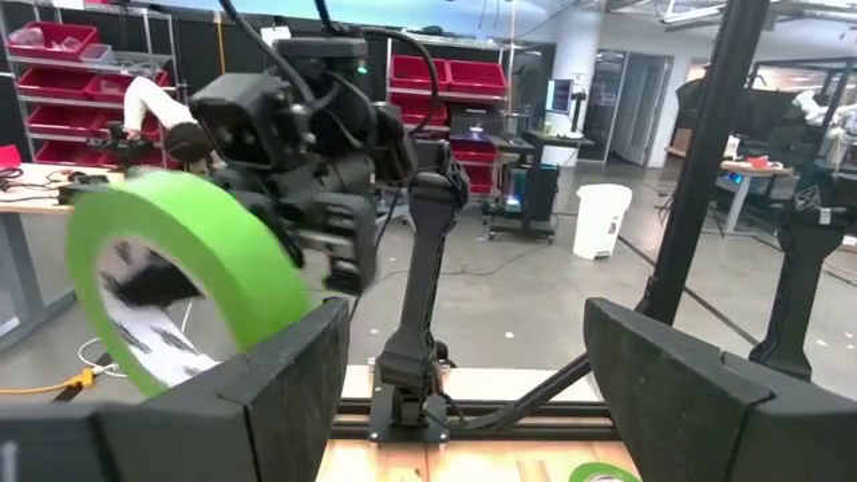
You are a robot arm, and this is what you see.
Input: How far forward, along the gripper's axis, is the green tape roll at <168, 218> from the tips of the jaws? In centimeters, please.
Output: 4.4 cm
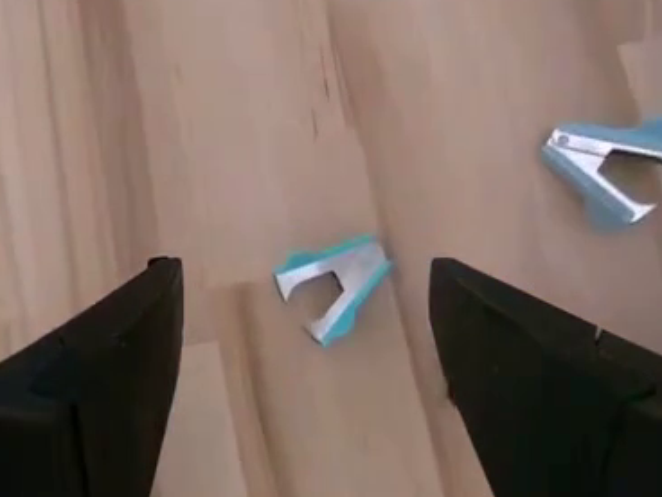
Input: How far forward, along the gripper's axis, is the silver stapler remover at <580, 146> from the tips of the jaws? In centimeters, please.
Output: 17.2 cm
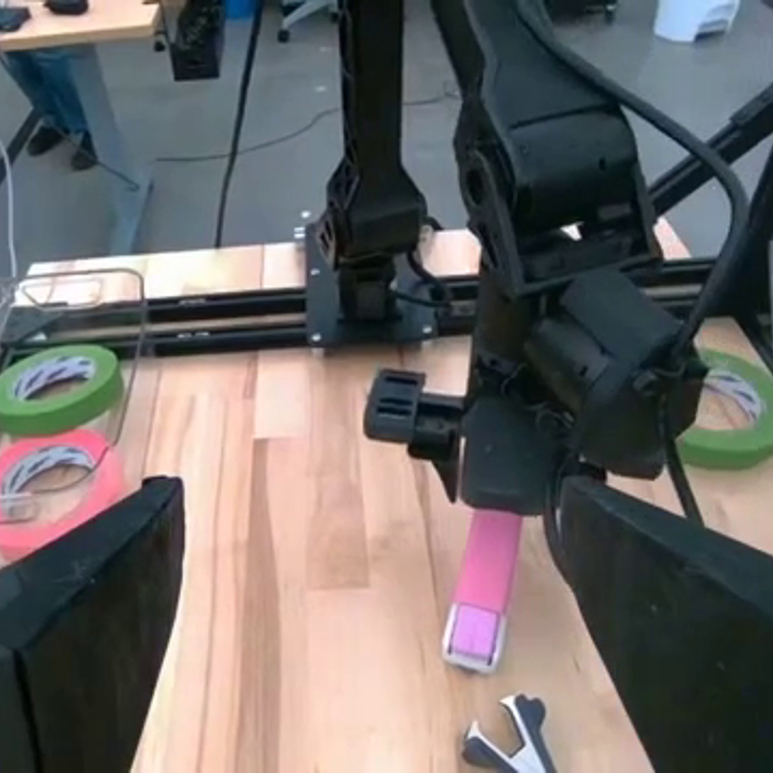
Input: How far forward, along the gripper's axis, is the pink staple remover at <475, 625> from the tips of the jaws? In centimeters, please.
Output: 26.6 cm
